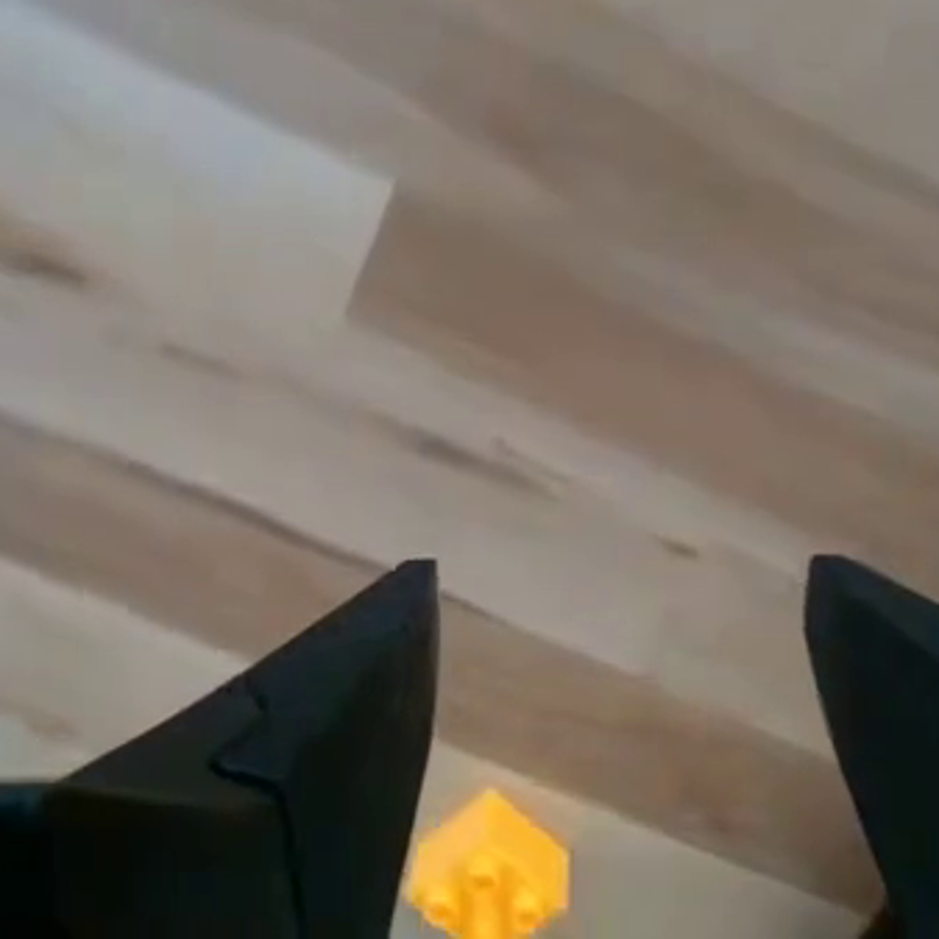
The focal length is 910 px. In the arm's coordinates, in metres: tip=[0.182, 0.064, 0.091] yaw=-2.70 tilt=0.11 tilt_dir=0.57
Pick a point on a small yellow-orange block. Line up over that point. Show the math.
Small yellow-orange block: at (486, 870)
Spot straight below the gripper: (644, 354)
Error right in the image ≈ -0.036 m
Error up in the image ≈ -0.138 m
Image right, in the arm's axes = (cos(yaw), sin(yaw)) = (cos(-2.70), sin(-2.70)) = (-0.904, -0.427)
Image up, in the arm's axes = (-sin(yaw), cos(yaw)) = (0.427, -0.904)
Move = error right × image right + error up × image up = -0.036 × (-0.904, -0.427) + (-0.138) × (0.427, -0.904) = (-0.026, 0.140) m
Target = tip + move = (0.182, 0.064) + (-0.026, 0.140) = (0.156, 0.204) m
Length of the move = √((-0.026)² + 0.140²) = 0.142 m
Lined up already (within 0.02 m)? 0.142 ≥ 0.02, so no
